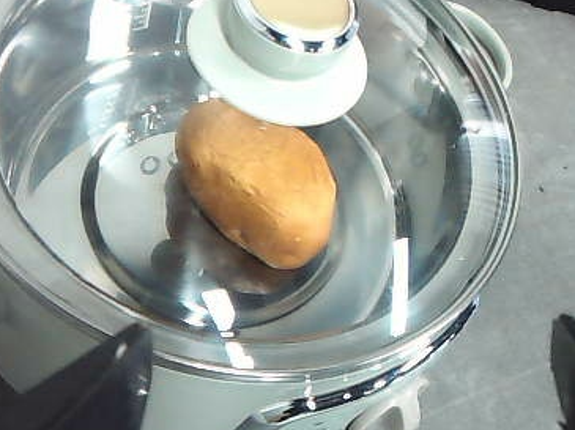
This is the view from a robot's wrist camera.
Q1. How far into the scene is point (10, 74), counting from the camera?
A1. 12.0 in

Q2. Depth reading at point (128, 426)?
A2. 4.7 in

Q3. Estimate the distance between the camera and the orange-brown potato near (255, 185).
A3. 12.9 in

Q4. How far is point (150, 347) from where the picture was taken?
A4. 5.1 in

